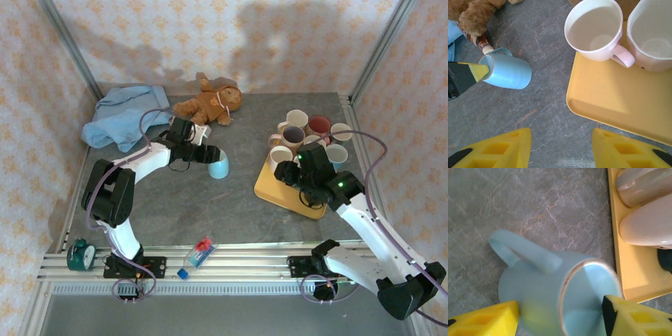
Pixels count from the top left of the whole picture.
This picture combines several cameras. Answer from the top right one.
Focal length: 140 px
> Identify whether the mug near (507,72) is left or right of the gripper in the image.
Left
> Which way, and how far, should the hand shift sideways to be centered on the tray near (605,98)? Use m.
Right by 0.086m
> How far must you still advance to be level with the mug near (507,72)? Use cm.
Around 21.5cm
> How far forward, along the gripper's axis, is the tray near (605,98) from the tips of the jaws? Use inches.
Around 6.3in
